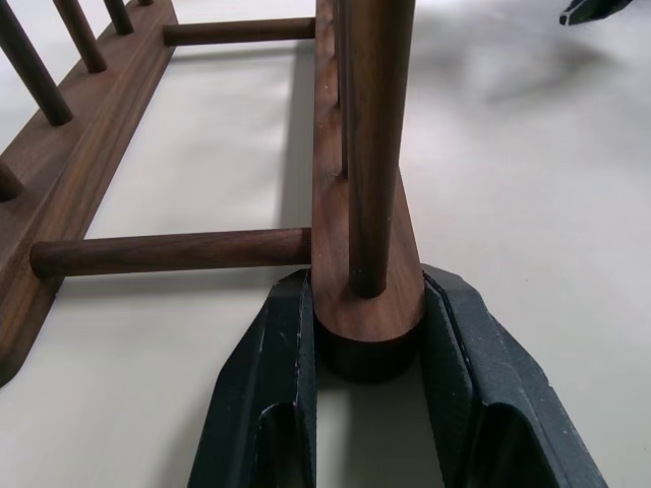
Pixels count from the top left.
**Which is closest to the camera between the point at (323, 181) and the point at (323, 75)? Use a full sentence.**
Comparing how far the point at (323, 181) and the point at (323, 75) are from the camera, the nearer is the point at (323, 181).

**Give an estimate of the distance between the point at (160, 34) and the point at (323, 181). Use a full sentence.**
The vector from the point at (160, 34) to the point at (323, 181) has a length of 14.5 cm.

**Depth estimate for the point at (33, 323), please. Use a full sentence.**
In camera coordinates, the point at (33, 323) has a depth of 9.8 cm.

